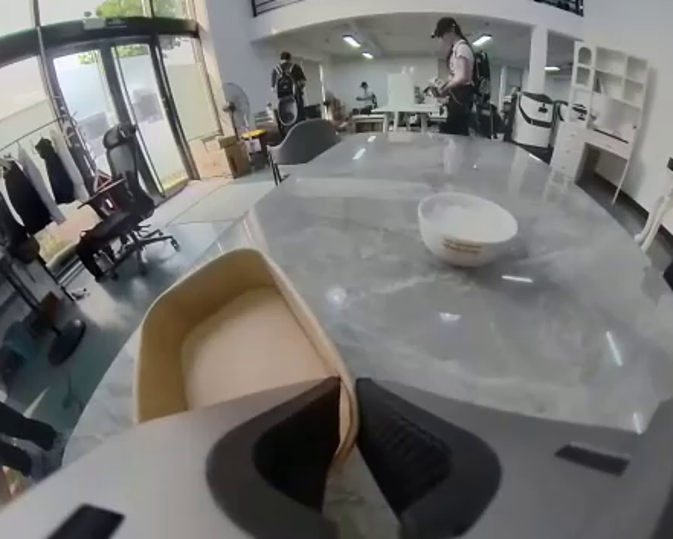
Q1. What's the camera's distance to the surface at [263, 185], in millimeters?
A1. 2800 mm

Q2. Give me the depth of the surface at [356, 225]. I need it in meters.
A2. 0.30 m

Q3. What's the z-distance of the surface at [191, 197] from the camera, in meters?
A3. 2.82 m

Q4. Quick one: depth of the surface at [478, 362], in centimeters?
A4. 14 cm

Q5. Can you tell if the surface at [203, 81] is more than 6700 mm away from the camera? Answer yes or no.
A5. No

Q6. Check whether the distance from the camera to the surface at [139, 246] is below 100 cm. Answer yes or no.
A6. No

